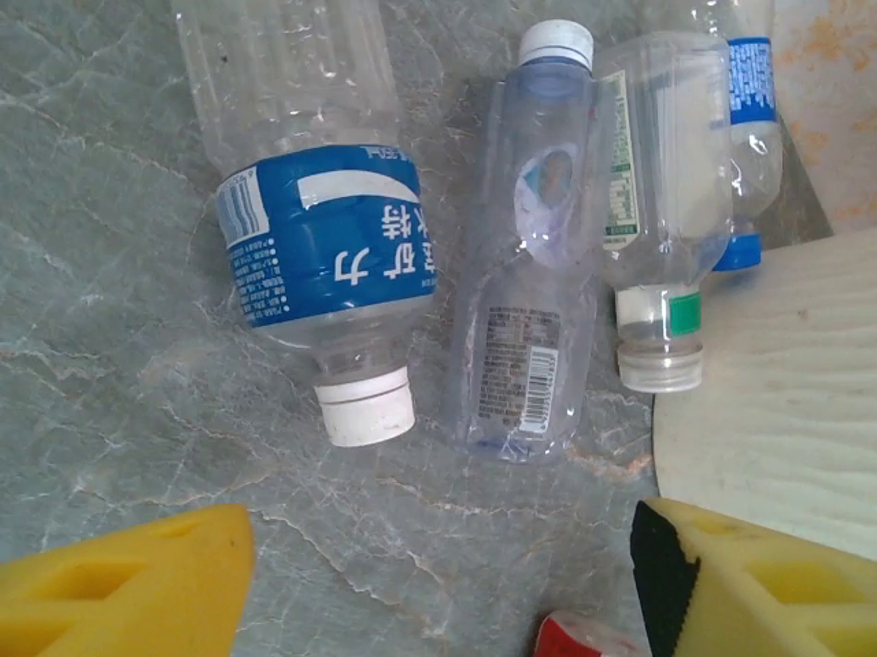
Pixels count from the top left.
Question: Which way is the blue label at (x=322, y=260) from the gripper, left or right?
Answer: left

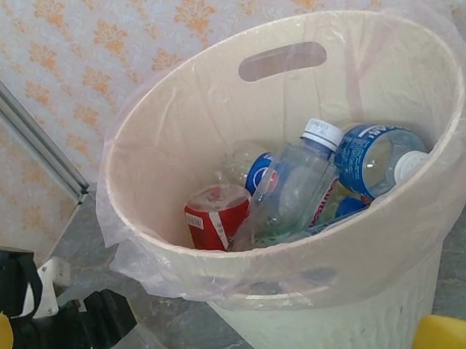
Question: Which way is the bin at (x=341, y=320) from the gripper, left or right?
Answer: right

